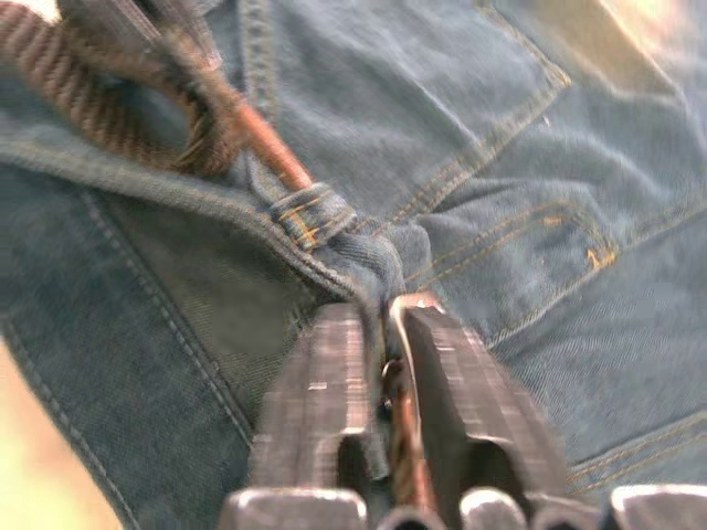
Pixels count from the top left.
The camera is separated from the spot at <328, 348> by 8 cm.
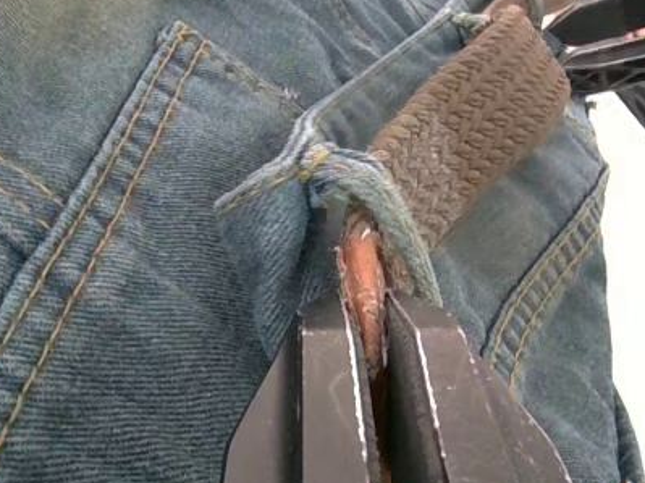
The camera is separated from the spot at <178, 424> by 10 cm.
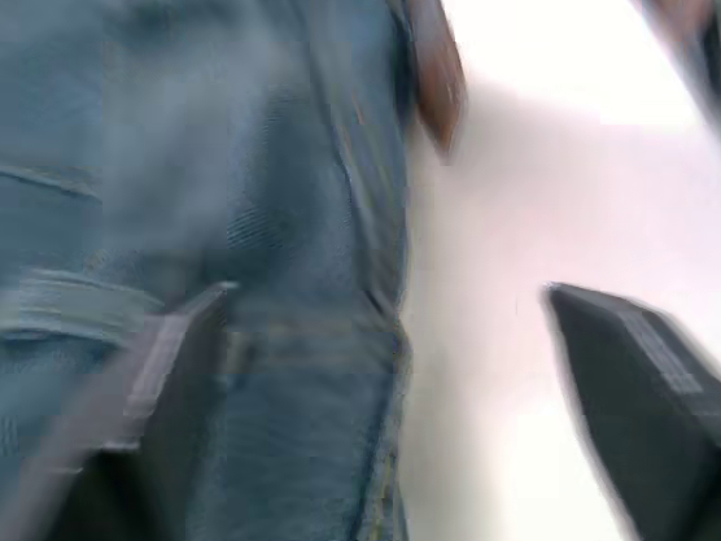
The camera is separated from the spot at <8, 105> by 16 cm.
